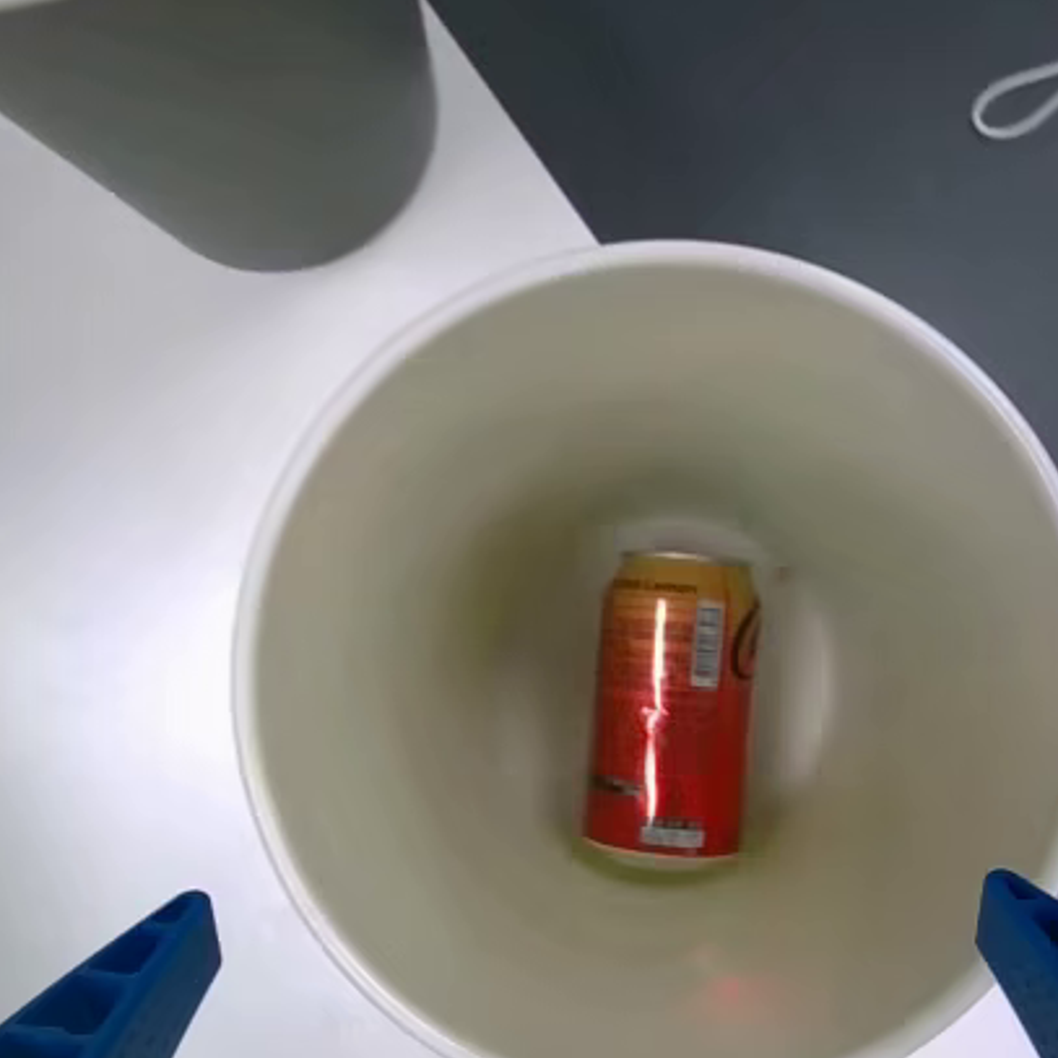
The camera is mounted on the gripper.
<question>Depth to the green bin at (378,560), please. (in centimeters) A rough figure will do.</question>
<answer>31</answer>
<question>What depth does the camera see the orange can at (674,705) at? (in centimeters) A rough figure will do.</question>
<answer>39</answer>
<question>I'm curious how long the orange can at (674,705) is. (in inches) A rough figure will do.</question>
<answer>5</answer>
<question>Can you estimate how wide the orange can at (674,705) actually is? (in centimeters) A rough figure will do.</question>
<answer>6</answer>
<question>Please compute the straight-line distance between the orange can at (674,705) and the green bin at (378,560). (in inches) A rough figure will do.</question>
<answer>5</answer>
